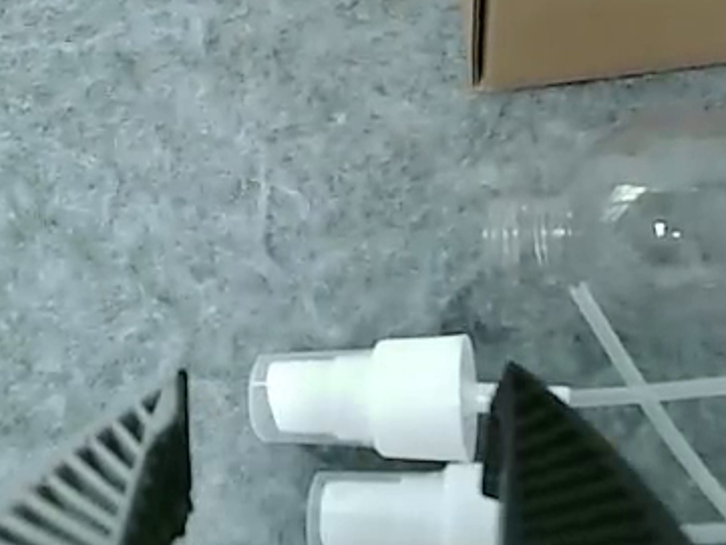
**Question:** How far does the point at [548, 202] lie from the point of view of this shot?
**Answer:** 7 inches

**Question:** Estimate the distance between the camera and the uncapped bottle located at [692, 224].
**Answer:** 7 inches

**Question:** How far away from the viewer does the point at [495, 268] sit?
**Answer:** 7 inches

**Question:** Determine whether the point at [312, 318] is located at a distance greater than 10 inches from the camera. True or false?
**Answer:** false

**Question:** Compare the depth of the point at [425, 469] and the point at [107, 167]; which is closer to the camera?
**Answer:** the point at [425, 469]

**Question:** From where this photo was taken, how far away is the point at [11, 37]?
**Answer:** 9 inches

